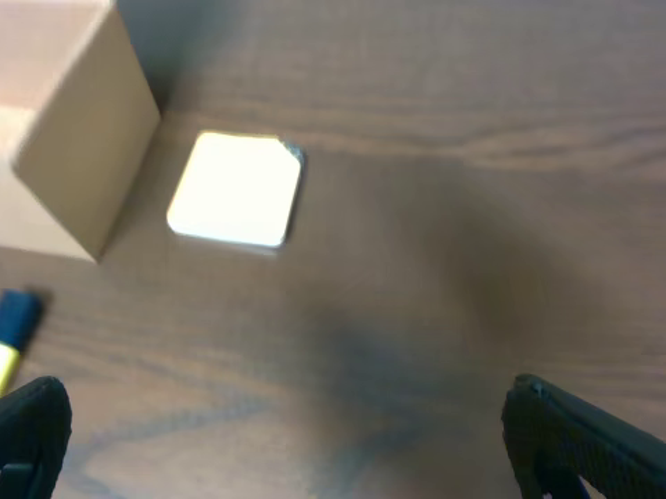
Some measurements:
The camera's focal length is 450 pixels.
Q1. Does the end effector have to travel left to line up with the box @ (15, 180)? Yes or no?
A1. yes

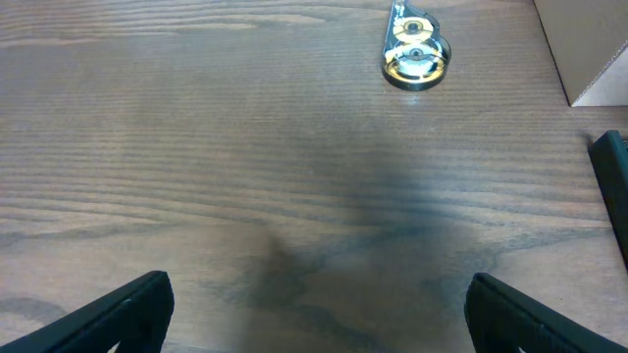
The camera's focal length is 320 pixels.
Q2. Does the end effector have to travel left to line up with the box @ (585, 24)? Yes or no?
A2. no

